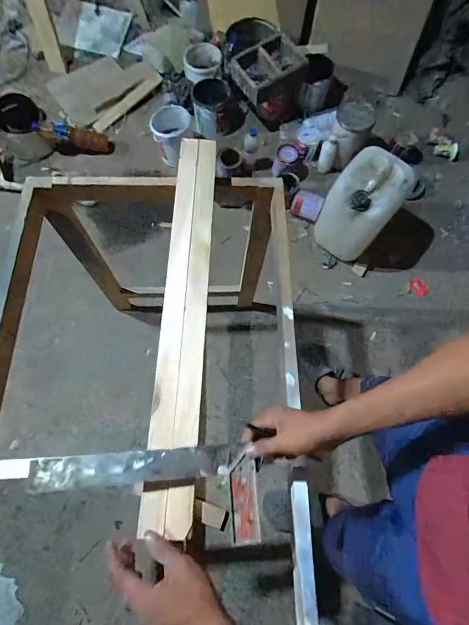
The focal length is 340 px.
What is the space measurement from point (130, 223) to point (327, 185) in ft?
3.245

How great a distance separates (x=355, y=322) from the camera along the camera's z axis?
1.476m

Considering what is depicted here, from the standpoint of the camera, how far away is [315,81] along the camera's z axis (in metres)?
1.693

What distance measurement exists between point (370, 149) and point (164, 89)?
127.7 centimetres

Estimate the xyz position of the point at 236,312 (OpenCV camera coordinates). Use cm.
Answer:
(0.8, 0.1, 144.2)

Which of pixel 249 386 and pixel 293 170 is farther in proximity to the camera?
pixel 293 170

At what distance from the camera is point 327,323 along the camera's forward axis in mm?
1458

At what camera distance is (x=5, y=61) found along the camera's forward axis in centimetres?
192.8

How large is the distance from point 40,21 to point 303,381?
2.585 m

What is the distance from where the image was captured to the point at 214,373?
1.388 meters

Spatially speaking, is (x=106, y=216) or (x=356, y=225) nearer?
(x=356, y=225)

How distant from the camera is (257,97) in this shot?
1.726 metres

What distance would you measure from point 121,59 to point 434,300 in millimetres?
2367

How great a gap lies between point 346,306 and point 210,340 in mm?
608

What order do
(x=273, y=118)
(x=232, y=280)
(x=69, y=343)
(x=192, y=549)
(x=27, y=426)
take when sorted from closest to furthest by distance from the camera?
(x=192, y=549) → (x=27, y=426) → (x=69, y=343) → (x=232, y=280) → (x=273, y=118)

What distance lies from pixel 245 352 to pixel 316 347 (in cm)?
29.3

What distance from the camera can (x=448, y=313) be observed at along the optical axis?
149.4cm

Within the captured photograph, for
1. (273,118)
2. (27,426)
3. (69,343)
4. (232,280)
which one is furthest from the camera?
(273,118)

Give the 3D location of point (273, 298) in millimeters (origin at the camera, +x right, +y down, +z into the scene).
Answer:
(167, -61, 1486)

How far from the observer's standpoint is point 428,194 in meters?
1.636

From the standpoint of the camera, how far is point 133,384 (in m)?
1.368

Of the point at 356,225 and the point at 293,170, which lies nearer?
the point at 356,225

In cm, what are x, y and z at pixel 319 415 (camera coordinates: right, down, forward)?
(11.4, 13.9, 46.0)
